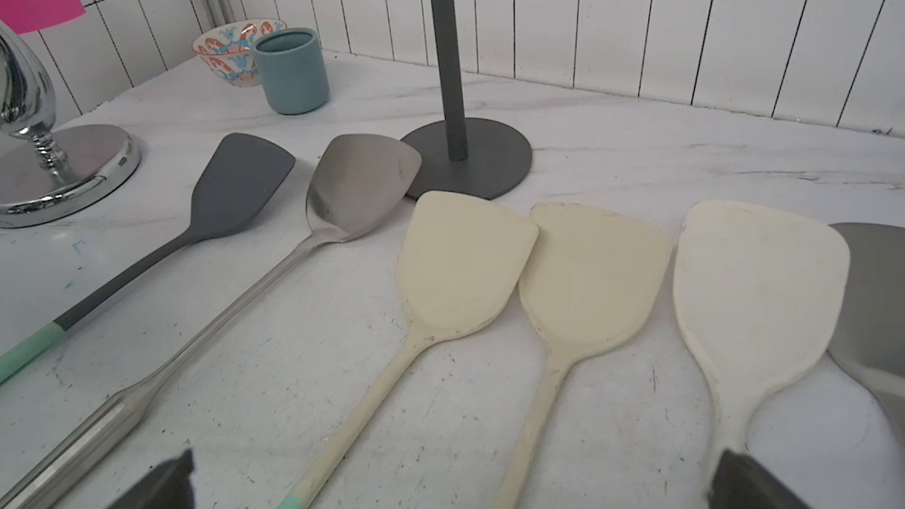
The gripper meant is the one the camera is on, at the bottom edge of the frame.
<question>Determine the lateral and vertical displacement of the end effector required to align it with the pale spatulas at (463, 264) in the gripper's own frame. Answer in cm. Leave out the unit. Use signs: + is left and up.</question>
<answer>-0.6, -11.3</answer>
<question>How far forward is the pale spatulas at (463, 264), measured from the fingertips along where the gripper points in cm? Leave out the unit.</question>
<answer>23.4</answer>
